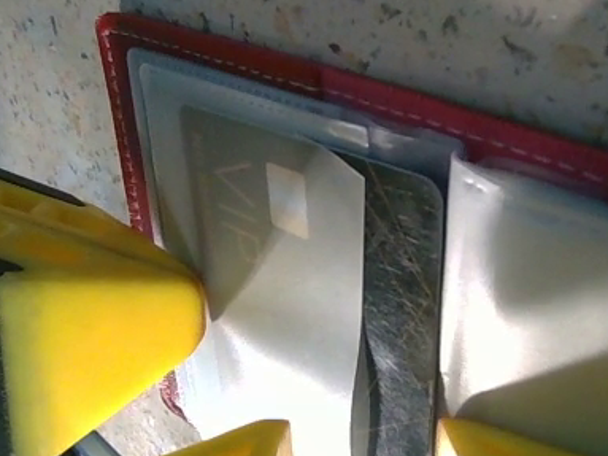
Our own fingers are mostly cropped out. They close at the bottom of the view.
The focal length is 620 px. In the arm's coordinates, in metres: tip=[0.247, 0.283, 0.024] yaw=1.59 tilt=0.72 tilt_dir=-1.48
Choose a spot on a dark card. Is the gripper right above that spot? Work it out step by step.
Dark card: at (396, 358)
Going straight down, the gripper lands at: (397, 419)
Error right in the picture ~ -0.001 m
Error up in the picture ~ 0.012 m
Picture right, in the arm's axes = (cos(yaw), sin(yaw)) = (cos(1.59), sin(1.59)) = (-0.019, 1.000)
Picture up, in the arm's axes = (-sin(yaw), cos(yaw)) = (-1.000, -0.019)
Move = error right * picture right + error up * picture up = -0.001 * (-0.019, 1.000) + 0.012 * (-1.000, -0.019) = (-0.012, -0.001) m
Target = tip + move = (0.247, 0.283) + (-0.012, -0.001) = (0.235, 0.282) m
Distance to move = sqrt((-0.012)**2 + (-0.001)**2) = 0.012 m
Lined up (within 0.02 m)? 0.012 < 0.02, so yes
